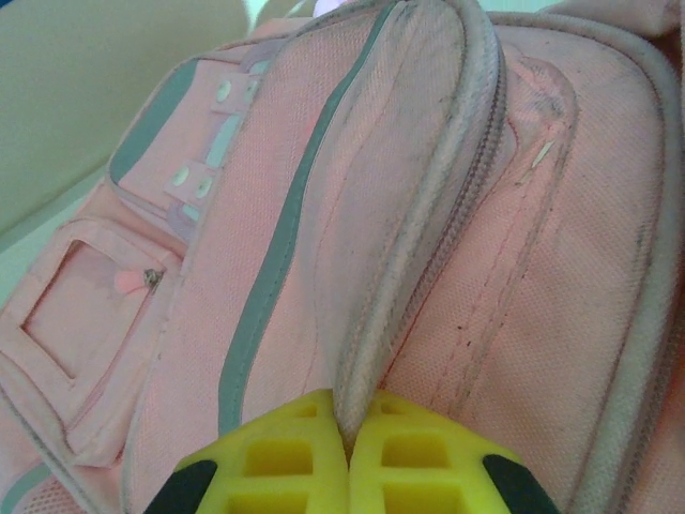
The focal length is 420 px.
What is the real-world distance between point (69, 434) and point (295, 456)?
8.94 inches

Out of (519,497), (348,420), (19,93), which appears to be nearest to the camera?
(519,497)

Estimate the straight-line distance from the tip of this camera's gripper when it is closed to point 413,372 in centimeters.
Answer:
1.7

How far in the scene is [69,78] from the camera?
0.343 meters

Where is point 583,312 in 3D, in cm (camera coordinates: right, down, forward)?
(5.4, 1.2, 9.3)

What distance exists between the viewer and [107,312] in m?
0.255

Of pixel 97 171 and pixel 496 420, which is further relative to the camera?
pixel 97 171

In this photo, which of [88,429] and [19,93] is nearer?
[88,429]

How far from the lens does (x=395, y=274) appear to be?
0.077m

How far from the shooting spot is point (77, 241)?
0.901 feet

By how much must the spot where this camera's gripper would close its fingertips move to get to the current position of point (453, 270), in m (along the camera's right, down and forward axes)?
(0.024, -0.032, 0.006)

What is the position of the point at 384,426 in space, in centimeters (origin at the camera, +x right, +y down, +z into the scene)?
(0.7, 2.9, 7.3)

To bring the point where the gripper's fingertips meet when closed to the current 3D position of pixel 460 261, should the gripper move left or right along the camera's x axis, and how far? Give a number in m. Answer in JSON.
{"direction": "right", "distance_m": 0.026}

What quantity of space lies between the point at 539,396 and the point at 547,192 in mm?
48

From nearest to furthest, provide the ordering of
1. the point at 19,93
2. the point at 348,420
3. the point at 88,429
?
the point at 348,420 < the point at 88,429 < the point at 19,93

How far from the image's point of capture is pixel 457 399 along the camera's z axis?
0.096 metres

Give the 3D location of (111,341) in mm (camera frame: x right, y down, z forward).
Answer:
(-137, 50, 248)

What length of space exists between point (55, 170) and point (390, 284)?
43.2 cm

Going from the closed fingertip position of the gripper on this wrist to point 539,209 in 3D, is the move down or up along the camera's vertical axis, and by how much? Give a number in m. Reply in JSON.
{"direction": "up", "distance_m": 0.046}

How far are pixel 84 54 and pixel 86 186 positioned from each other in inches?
4.70

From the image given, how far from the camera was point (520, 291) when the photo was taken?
0.329ft

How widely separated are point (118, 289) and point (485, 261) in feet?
0.764

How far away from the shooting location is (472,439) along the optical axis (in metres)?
0.068

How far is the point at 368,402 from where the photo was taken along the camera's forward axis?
0.252 feet

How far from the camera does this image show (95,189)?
0.965 ft

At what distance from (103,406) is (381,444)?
22.2 cm
